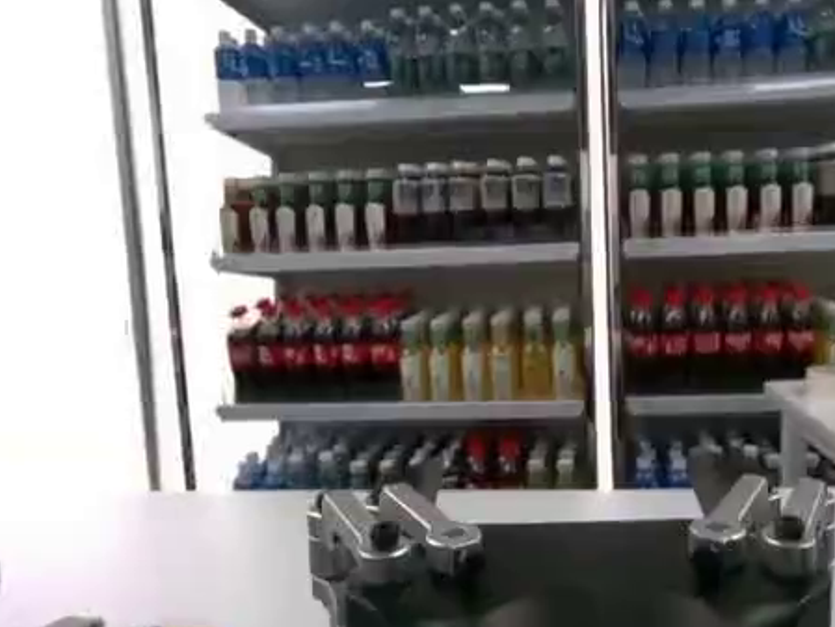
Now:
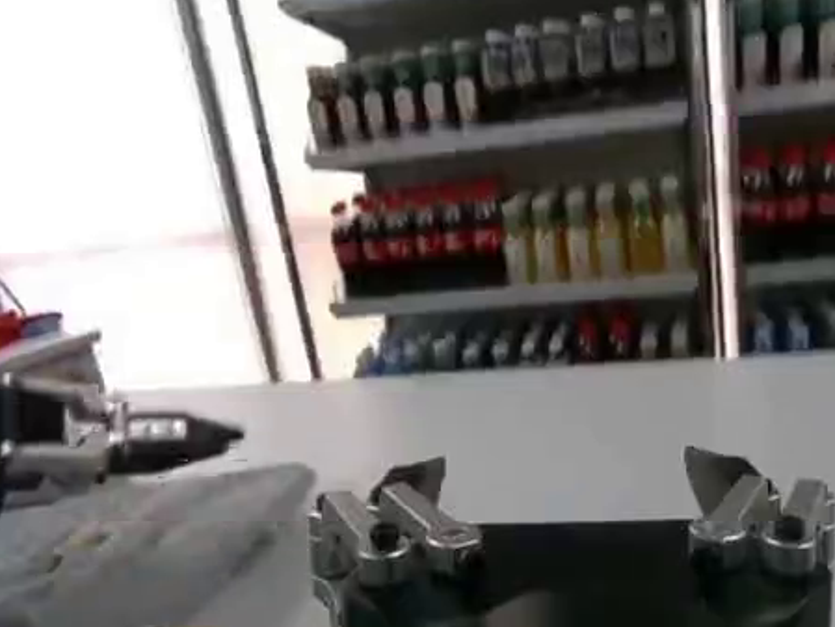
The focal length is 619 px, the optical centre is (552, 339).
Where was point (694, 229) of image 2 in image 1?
[582, 358]
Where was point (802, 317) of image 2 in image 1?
[681, 447]
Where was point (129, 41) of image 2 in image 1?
[52, 131]
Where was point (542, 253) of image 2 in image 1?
[436, 371]
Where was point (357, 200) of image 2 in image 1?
[261, 304]
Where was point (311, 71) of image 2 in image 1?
[228, 182]
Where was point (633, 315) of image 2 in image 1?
[521, 437]
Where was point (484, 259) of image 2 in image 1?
[379, 372]
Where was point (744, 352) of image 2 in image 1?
[623, 479]
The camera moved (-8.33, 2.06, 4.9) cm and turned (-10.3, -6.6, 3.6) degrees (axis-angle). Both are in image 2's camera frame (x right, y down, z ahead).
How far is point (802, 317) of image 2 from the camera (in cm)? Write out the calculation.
In image 1: (681, 447)
Lens distortion: small
Without the rotation = (681, 447) rotated by (10.3, 6.6, -3.6) degrees = (759, 326)
Disparity in x = 759 − 802 = -43 px
Pixels from centre = 759 − 552 = 207 px
Depth = (focal length × move right − pixels from centre × move ahead) / disparity = (619 × (-8.33) − 207 × 4.9) / (-43) = (-5156.27 − 1014.3) / (-43) = -6170.57 / (-43) = 143.5 cm
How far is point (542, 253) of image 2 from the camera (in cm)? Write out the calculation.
In image 1: (436, 371)
Lens distortion: small
Without the rotation = (436, 371) rotated by (10.3, 6.6, -3.6) degrees = (507, 265)
Disparity in x = 507 − 542 = -35 px
Pixels from centre = 507 − 552 = -45 px
Depth = (focal length × move right − pixels from centre × move ahead) / disparity = (619 × (-8.33) − (-45) × 4.9) / (-35) = (-5156.27 − (-220.5)) / (-35) = -4935.77 / (-35) = 141.0 cm
